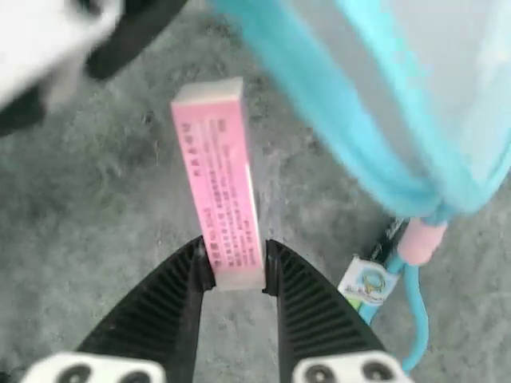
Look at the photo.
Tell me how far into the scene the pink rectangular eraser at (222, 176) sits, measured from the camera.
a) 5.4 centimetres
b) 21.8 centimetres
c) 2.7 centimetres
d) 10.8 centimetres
d) 10.8 centimetres
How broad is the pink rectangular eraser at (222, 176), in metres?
0.019 metres.
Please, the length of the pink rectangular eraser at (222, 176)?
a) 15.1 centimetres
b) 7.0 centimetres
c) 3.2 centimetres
b) 7.0 centimetres
